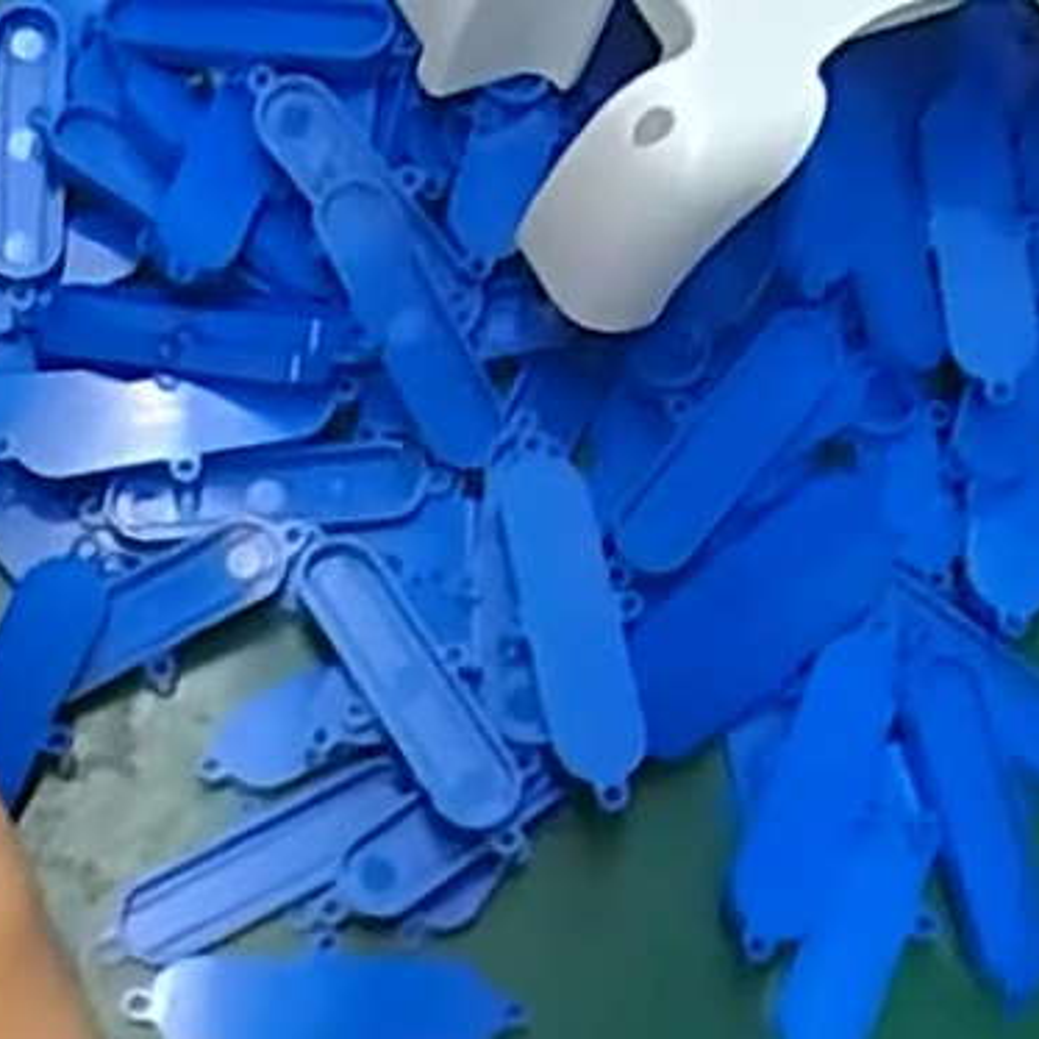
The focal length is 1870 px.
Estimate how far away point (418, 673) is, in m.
0.294
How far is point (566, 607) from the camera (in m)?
0.288
